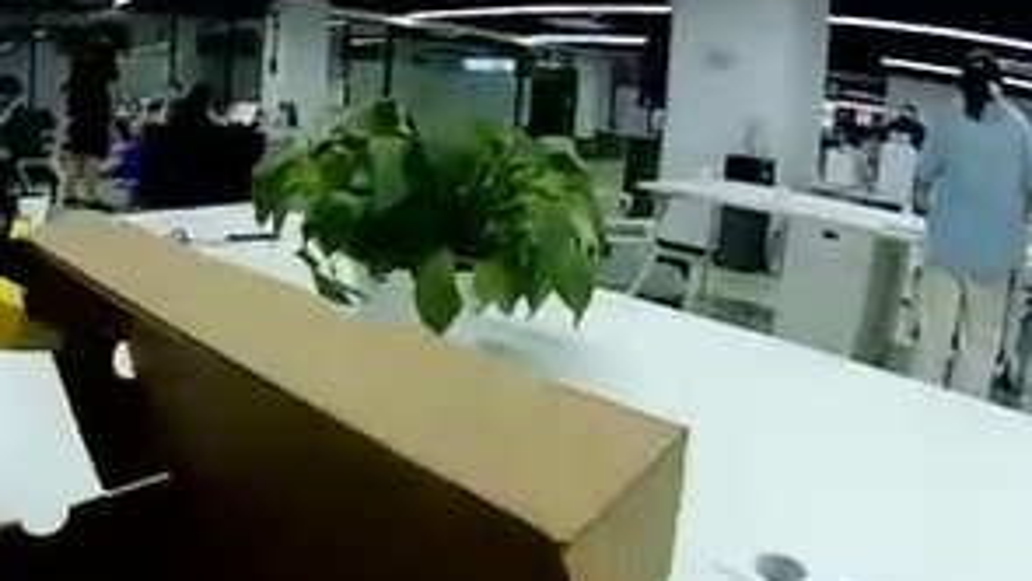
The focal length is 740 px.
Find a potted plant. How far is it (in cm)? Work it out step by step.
Position in the image: (484, 215)
Edges: (256, 172), (597, 265)
Size in the image = sqrt((597 - 256)**2 + (265 - 172)**2) = 353 px
Real size ~ 35.8 cm
Depth = focal length * real size / size in the image = 740 * 35.8 / 353 = 75.0 cm
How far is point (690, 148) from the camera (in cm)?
548.7
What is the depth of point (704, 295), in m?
4.238
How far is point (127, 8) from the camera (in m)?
6.001
